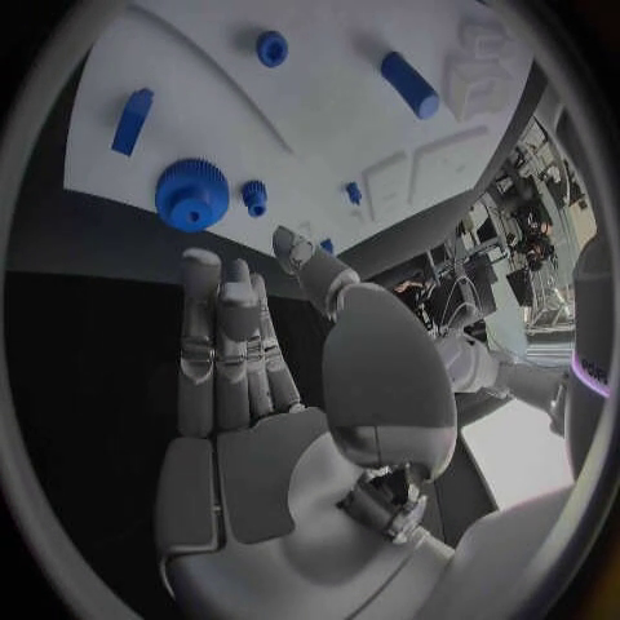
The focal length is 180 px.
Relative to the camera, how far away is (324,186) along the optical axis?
0.168 meters

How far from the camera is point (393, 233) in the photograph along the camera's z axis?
0.348 m

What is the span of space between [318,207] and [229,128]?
13.1 centimetres

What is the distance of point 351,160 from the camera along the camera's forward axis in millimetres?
142

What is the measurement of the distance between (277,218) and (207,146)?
11.1 cm

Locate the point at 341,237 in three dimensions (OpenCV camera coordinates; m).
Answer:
(0.063, -0.101, 0.288)

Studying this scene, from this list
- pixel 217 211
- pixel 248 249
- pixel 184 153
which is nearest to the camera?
pixel 184 153

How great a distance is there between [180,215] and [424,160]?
244 millimetres

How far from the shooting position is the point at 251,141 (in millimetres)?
99

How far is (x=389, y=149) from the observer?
0.133 m

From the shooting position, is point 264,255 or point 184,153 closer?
point 184,153

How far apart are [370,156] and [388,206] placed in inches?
3.95

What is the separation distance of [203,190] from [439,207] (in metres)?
0.407

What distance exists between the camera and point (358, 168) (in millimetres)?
153

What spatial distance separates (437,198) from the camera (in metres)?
0.232

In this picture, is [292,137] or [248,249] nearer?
[292,137]

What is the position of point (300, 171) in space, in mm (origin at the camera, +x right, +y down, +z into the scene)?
(-4, -101, 140)

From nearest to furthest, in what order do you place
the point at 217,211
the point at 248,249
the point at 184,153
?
the point at 184,153 < the point at 217,211 < the point at 248,249

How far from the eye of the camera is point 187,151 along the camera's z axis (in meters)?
0.084

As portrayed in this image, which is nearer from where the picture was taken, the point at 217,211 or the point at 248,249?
the point at 217,211

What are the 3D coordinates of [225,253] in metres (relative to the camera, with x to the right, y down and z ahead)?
(-0.109, -0.062, 0.221)

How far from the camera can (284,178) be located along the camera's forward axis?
143mm

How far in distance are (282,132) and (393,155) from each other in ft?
0.391
